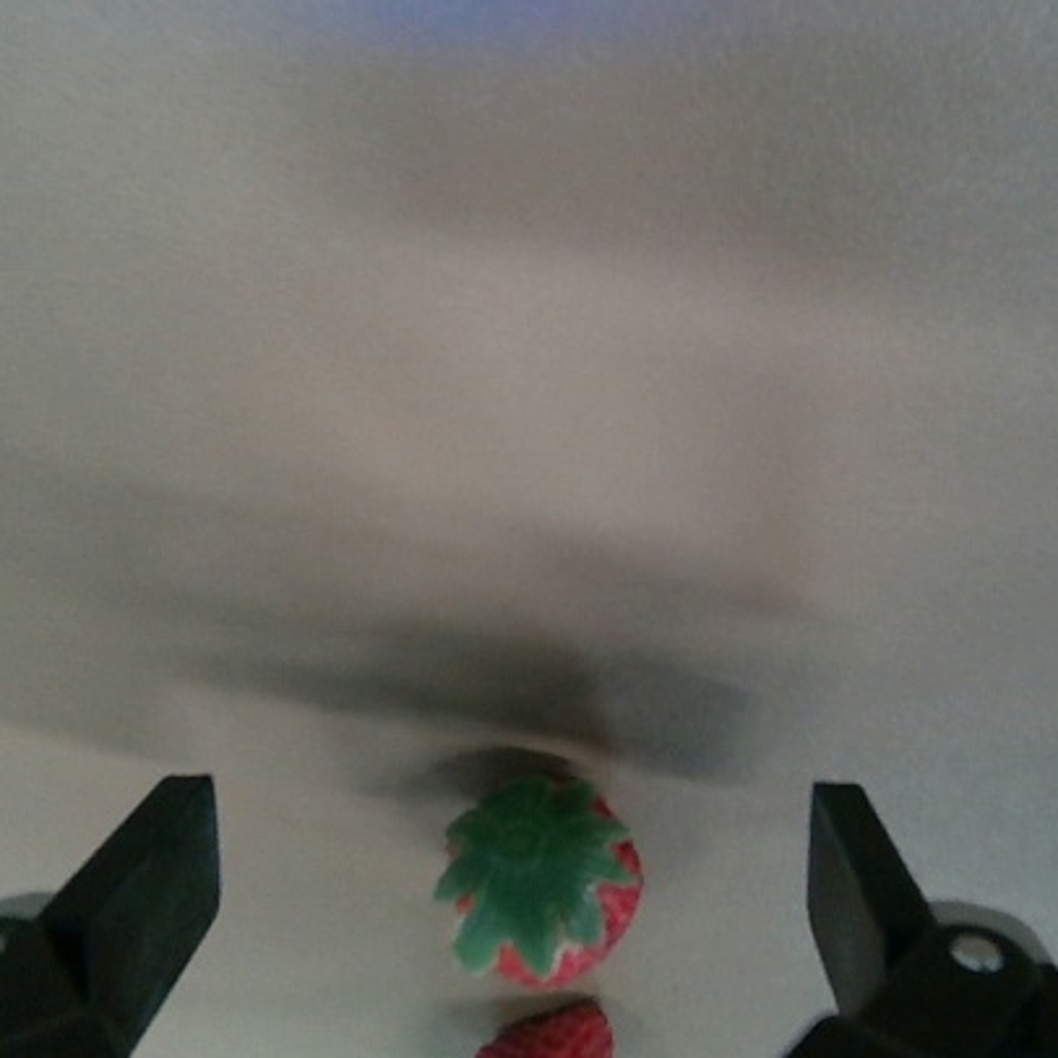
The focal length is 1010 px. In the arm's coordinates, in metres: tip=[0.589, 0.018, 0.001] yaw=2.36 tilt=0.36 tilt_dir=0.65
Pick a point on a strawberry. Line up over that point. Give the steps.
Strawberry: at (540, 876)
Going straight down, the gripper lands at: (523, 803)
Error right in the image ≈ 0.004 m
Error up in the image ≈ 0.000 m
Image right, in the arm's axes = (cos(yaw), sin(yaw)) = (cos(2.36), sin(2.36)) = (-0.710, 0.704)
Image up, in the arm's axes = (-sin(yaw), cos(yaw)) = (-0.704, -0.710)
Move = error right × image right + error up × image up = 0.004 × (-0.710, 0.704) + 0.000 × (-0.704, -0.710) = (-0.003, 0.003) m
New position = tip + move = (0.589, 0.018) + (-0.003, 0.003) = (0.586, 0.021) m
Distance to move = √((-0.003)² + 0.003²) = 0.004 m
Lined up before the move (within 0.02 m)? 0.004 < 0.02, so yes
